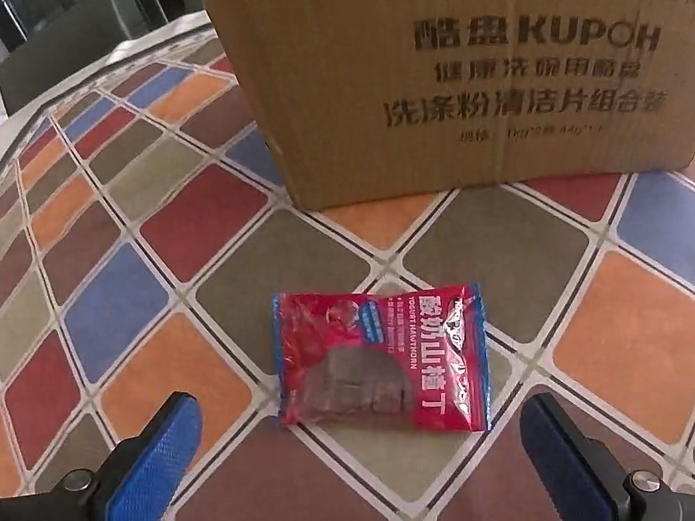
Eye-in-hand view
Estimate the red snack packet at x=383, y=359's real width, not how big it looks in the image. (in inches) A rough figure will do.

~2 in

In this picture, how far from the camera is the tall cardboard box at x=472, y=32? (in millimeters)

~118 mm

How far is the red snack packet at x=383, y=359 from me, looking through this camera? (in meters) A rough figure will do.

~0.14 m

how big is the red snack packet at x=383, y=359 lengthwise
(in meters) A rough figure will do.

~0.08 m

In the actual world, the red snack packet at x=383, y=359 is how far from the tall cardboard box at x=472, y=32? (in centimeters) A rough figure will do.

~12 cm

